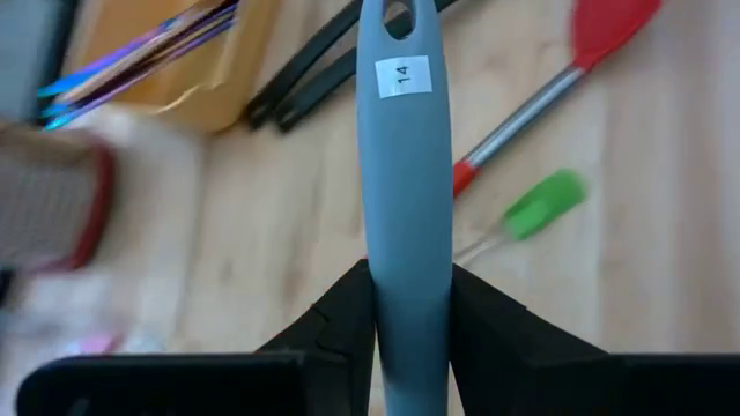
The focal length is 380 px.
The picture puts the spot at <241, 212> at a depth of 36.2 centimetres.
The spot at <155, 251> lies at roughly 38.0 centimetres from the camera.
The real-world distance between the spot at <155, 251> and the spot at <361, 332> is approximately 38.0 centimetres.
